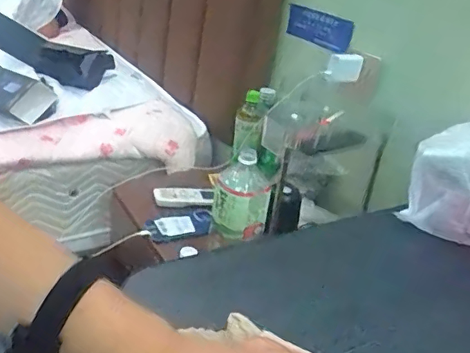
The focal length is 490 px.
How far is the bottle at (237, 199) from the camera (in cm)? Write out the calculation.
Opposite edges: (246, 148), (237, 240)
Actual size: about 15.3 cm
Size in the image = sqrt((246 - 237)^2 + (240 - 148)^2) = 92 px
Distance from the camera = focal length * actual size / size in the image = 490 * 15.3 / 92 = 81.5 cm
